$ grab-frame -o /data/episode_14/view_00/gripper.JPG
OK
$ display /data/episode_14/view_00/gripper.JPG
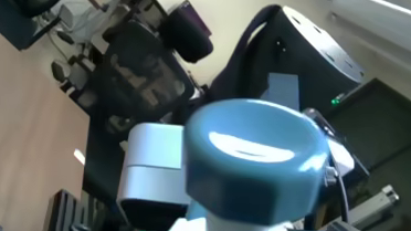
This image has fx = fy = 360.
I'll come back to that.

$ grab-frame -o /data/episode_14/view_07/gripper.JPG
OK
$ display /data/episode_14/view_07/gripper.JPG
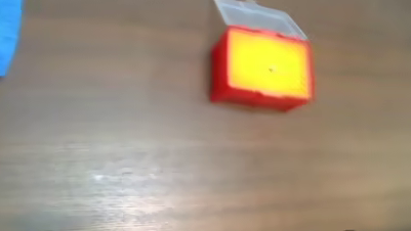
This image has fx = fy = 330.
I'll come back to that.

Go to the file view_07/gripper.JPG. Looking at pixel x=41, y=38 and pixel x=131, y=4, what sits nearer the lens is pixel x=41, y=38.
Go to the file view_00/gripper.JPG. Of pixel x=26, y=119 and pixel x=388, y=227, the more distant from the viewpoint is pixel x=388, y=227.
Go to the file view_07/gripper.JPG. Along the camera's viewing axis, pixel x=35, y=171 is 0.3 m out.
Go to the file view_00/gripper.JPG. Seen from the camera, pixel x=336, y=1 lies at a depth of 3.7 m.
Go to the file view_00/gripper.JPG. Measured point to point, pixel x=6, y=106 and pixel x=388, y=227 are 3.7 m apart.
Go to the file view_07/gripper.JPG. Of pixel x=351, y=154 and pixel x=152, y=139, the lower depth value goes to pixel x=152, y=139.
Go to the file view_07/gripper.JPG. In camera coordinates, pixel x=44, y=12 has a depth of 0.4 m.
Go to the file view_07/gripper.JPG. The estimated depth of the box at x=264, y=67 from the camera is 0.4 m.
